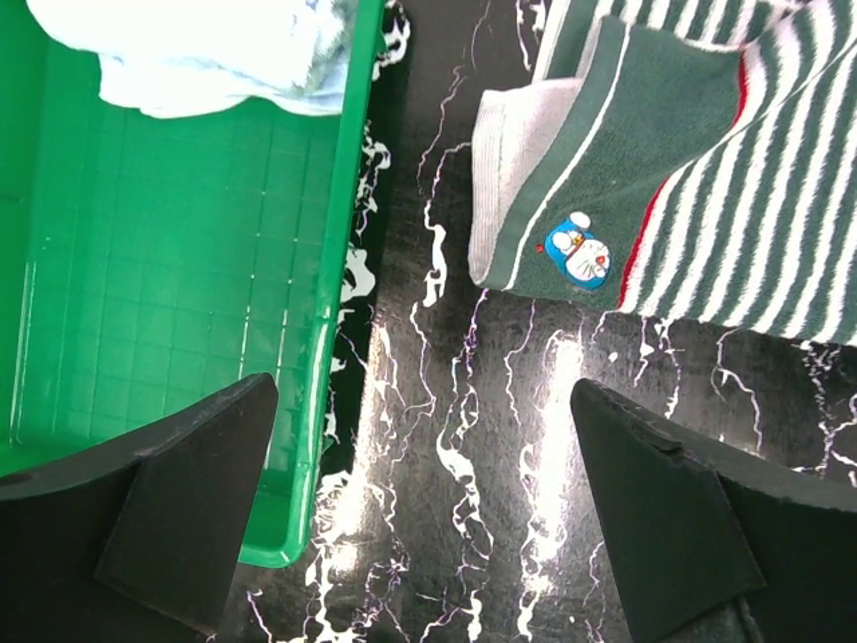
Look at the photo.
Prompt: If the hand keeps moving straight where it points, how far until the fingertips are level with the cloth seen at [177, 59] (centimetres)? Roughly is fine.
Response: about 23 cm

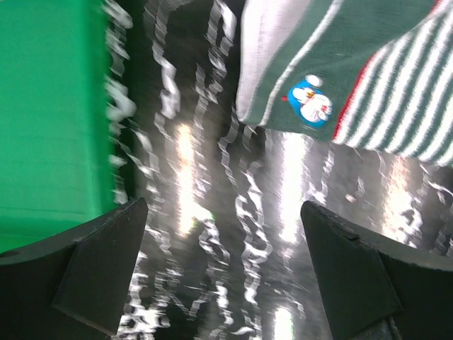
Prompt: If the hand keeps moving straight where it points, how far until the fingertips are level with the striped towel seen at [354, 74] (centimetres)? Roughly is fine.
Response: about 13 cm

